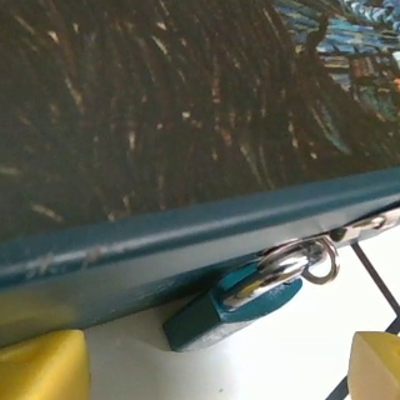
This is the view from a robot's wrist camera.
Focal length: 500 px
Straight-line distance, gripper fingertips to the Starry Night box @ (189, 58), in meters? around 0.063 meters
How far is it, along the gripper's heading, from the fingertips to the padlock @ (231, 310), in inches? around 0.3 inches
